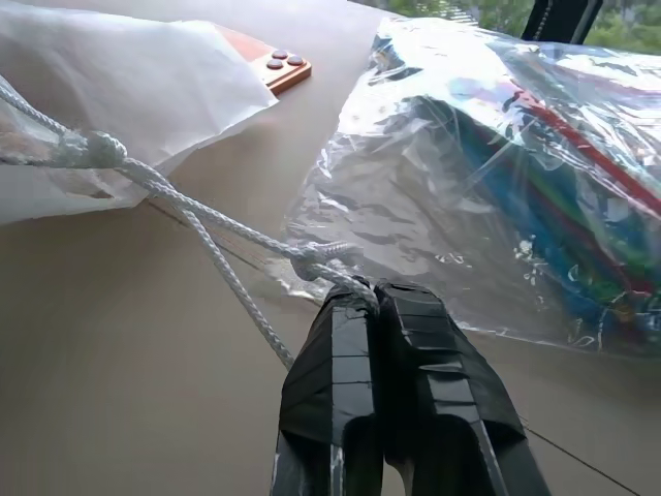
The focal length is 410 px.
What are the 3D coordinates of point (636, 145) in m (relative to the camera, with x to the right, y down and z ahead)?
(0.157, -0.052, 0.196)

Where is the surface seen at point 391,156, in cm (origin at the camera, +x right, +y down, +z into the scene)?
(4.2, -5.3, 22.7)

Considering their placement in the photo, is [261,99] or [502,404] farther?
[261,99]

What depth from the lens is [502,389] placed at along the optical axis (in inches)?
2.52

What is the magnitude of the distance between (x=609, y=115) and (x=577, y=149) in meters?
0.030

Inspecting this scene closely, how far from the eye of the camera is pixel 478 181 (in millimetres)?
212

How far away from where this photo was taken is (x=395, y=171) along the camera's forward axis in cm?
22.2

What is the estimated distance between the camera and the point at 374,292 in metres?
0.087

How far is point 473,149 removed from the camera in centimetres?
21.9

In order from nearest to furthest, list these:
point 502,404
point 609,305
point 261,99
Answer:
1. point 502,404
2. point 609,305
3. point 261,99

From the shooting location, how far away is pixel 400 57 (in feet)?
0.963

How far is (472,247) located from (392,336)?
0.137 metres

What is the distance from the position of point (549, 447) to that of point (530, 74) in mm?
201

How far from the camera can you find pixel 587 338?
6.65 inches

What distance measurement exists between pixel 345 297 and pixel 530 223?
0.496 feet

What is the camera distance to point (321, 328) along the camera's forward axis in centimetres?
7.3

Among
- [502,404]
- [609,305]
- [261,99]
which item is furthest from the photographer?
[261,99]

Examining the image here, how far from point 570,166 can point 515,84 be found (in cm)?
7.2

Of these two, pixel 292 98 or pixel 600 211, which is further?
pixel 292 98

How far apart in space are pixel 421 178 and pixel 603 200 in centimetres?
8.4

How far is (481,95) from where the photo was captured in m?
0.235

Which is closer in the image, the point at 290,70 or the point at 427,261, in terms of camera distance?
the point at 427,261

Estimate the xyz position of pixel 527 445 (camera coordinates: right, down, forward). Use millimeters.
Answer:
(30, 28, 58)
